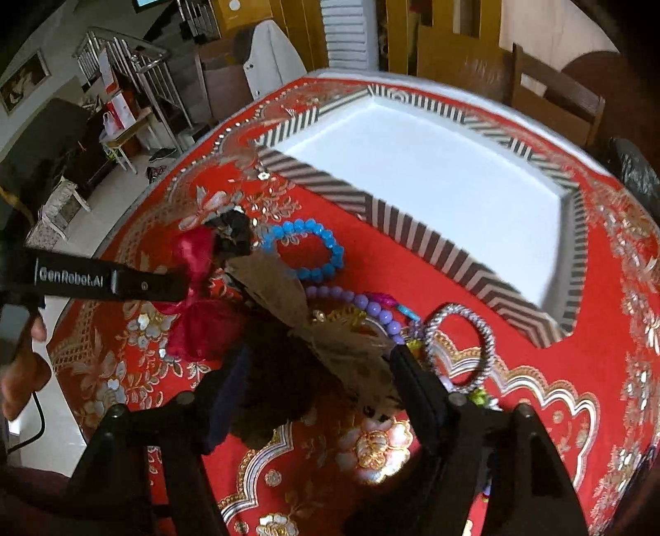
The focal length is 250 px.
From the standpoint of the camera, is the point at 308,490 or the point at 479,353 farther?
the point at 479,353

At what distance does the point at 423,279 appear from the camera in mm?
176

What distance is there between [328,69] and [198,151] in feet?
1.373

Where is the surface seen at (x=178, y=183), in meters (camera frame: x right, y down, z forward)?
(-0.187, -0.132, 0.282)

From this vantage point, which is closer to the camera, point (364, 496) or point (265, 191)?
point (364, 496)

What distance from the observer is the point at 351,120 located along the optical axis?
295 millimetres

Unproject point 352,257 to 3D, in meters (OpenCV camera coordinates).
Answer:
(0.025, -0.019, 0.192)

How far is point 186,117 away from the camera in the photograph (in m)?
1.639

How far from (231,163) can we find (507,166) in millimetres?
354

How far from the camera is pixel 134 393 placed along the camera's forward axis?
0.158 meters

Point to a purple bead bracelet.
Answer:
[371, 305]

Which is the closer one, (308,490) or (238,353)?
(238,353)

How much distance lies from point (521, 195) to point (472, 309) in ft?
0.560

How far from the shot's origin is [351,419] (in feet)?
0.456

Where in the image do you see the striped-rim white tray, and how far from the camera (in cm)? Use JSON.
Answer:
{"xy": [314, 173], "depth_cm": 20.1}

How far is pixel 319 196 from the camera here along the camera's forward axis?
0.228 meters

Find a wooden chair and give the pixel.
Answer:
[557, 95]

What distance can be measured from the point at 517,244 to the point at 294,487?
0.263 metres

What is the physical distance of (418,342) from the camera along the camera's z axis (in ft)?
0.497

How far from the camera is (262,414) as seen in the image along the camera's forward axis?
13.4 cm

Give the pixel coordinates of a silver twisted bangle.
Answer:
(458, 309)

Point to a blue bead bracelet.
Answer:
(334, 252)
